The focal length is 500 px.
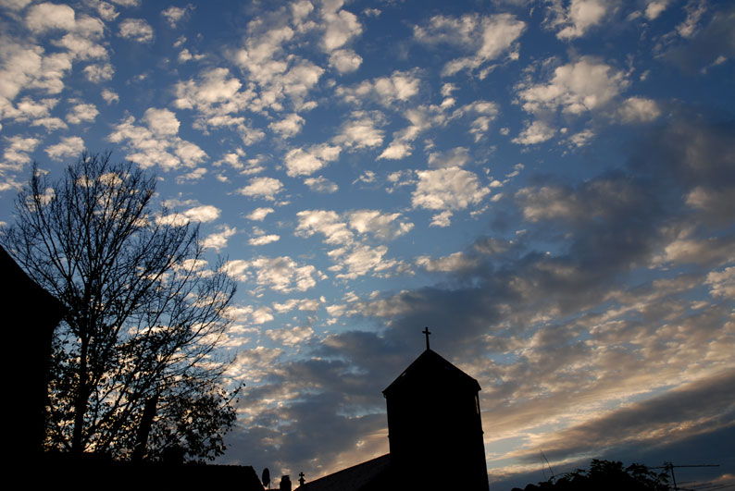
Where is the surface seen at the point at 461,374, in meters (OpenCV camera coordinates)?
(6.11, 8.37, 32.78)

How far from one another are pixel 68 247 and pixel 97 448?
7.74m

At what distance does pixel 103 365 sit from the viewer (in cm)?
1898

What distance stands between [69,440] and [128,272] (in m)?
6.51

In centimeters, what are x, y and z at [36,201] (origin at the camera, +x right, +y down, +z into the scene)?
(-1312, -176, 1998)

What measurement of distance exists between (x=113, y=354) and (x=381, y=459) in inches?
956

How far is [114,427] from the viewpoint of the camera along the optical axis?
18.8 m

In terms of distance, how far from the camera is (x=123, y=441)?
19.4m

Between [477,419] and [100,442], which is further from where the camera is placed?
[477,419]

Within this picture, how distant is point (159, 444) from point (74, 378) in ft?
13.9

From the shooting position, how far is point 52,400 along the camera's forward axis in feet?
62.3

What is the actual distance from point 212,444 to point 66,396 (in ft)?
19.7

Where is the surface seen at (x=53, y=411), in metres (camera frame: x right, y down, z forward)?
(-11.61, 6.12, 18.62)

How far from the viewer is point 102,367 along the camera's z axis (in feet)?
62.2

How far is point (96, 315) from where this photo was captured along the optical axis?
1930cm

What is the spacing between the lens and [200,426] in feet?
69.4

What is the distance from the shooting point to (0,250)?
1967cm

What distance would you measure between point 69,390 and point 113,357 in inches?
75.2

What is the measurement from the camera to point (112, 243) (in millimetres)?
20516
